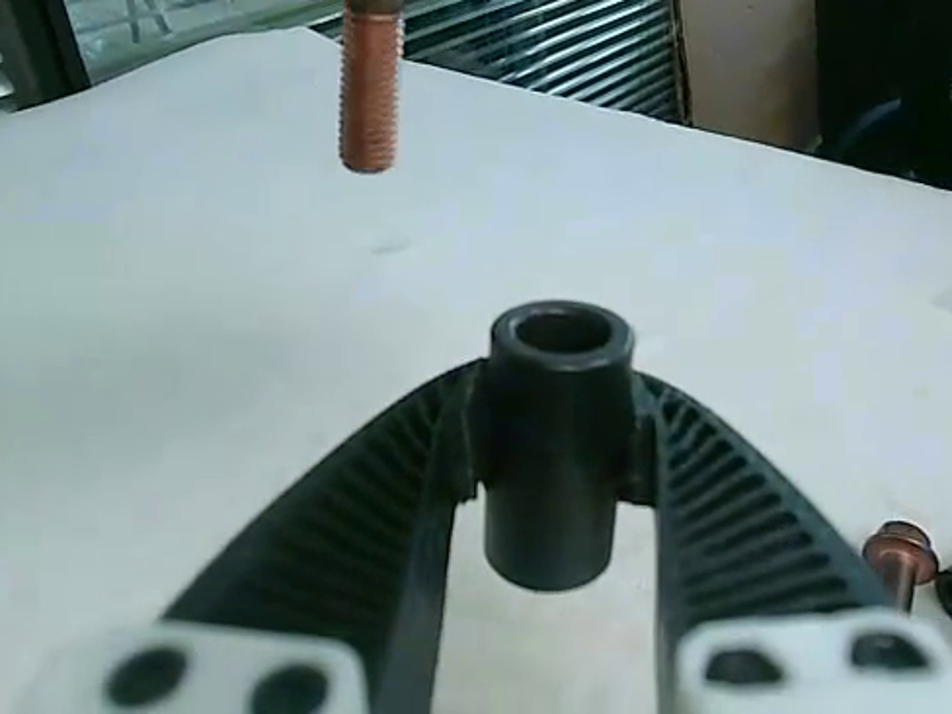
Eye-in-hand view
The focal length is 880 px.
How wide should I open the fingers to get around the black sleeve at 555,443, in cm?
2.3 cm
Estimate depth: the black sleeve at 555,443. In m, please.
0.119 m
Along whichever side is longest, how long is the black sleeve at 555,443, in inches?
1.6 in
